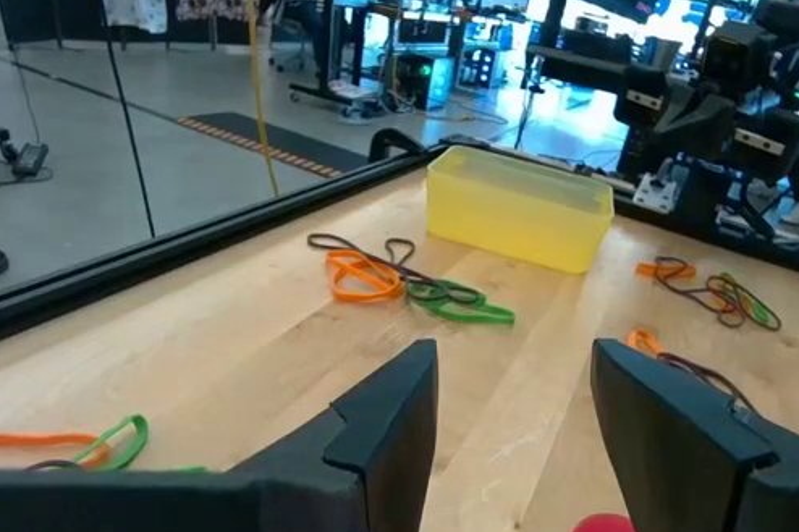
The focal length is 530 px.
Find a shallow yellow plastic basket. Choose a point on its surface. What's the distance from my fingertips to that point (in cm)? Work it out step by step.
Where the fingertips would meet: pixel (515, 371), depth ≈ 11.0 cm
Shallow yellow plastic basket: pixel (515, 207), depth ≈ 50.1 cm
Forward = object depth − fingertip depth = 50.1 − 11.0 = 39.1 cm
Right of the fingertips ≈ 3.6 cm
Down from the fingertips ≈ -8.8 cm
Straight-line distance = √(forward² + right² + down²) = √(39.1² + 3.6² + (-8.8)²) = 40.2 cm
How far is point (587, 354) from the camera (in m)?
0.400
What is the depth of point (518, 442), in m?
0.305
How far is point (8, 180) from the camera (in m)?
2.252
